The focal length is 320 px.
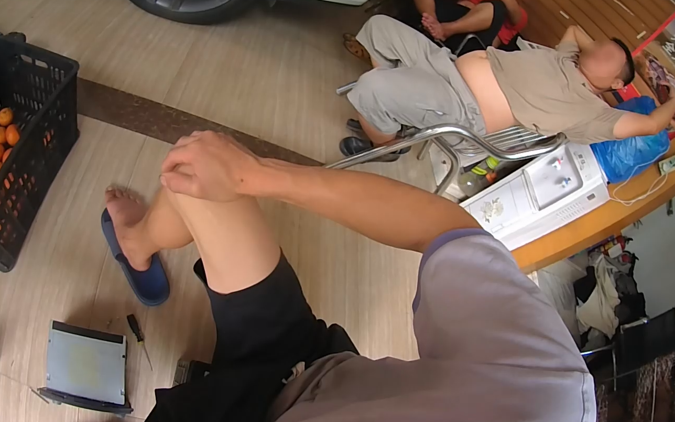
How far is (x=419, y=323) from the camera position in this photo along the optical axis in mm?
322

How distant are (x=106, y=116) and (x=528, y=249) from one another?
1.855 meters

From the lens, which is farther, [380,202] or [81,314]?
[81,314]

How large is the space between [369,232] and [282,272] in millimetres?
174

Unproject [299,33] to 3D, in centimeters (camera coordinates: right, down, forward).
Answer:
(-17.6, -91.5, 147.5)

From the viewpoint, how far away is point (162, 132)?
0.856 m

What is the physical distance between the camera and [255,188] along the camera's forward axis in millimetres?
371

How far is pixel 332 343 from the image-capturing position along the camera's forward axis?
1.718 ft

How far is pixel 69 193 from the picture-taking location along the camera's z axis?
611 millimetres

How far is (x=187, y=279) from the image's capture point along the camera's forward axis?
0.751 m

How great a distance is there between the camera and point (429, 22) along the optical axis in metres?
1.424

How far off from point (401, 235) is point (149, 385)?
0.664m

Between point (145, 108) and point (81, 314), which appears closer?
point (81, 314)

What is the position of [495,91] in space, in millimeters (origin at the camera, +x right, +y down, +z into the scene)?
(541, -388, 933)

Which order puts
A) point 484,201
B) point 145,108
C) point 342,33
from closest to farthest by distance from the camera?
point 145,108
point 484,201
point 342,33

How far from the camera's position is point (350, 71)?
162.4 centimetres

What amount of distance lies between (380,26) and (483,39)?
72.7 centimetres

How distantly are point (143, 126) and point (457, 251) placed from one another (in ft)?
3.057

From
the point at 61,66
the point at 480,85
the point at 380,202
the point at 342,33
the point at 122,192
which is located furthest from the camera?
the point at 342,33

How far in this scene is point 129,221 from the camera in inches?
24.29

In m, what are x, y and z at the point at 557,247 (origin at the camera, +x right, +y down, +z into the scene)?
(1.115, 0.193, 1.329)

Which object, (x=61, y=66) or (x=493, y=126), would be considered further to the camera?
(x=493, y=126)

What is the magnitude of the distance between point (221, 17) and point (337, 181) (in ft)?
3.904
